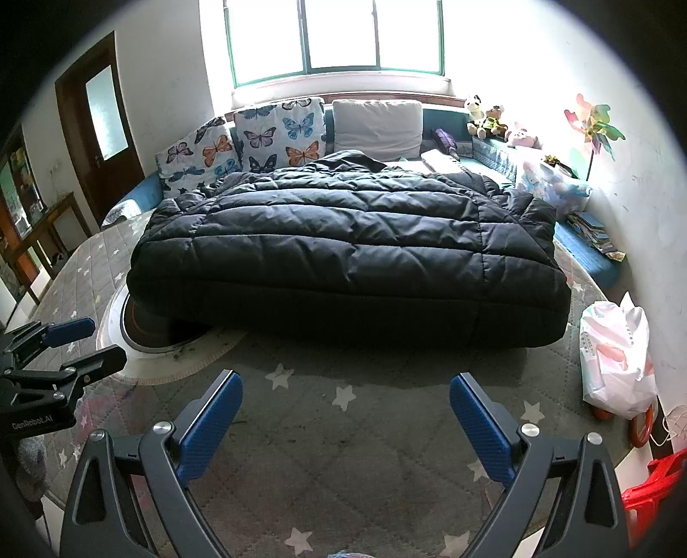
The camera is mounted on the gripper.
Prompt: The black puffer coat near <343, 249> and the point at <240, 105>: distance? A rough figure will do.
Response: 2.20 m.

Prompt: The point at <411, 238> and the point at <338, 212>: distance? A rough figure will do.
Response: 0.06 m.

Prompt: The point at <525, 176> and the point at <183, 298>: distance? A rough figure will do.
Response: 1.42 m.

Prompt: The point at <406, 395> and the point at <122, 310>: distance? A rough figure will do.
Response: 0.36 m.

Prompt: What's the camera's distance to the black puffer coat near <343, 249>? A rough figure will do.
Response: 0.17 m.

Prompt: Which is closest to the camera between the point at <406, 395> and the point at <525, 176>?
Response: The point at <406, 395>.

